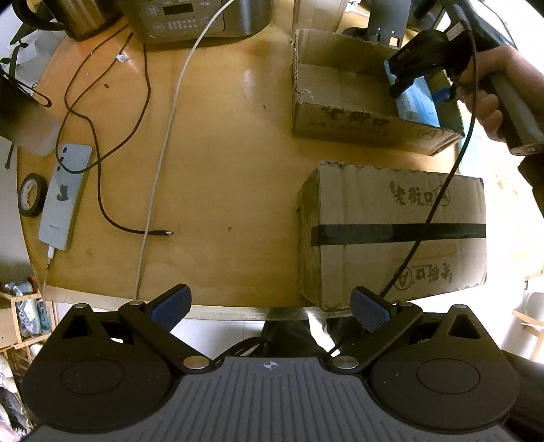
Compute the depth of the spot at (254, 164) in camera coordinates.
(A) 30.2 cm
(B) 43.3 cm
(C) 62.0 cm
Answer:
A
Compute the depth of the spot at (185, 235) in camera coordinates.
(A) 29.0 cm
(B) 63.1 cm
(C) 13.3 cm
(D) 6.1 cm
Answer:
A
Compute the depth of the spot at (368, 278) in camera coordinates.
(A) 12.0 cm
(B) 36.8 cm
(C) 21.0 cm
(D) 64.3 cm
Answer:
C
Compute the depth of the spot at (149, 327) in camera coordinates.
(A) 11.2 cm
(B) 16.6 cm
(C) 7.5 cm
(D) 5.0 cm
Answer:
C
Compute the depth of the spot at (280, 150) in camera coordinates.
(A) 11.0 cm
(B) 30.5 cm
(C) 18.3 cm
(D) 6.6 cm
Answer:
B
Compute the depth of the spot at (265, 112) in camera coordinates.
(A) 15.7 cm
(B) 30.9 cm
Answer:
B
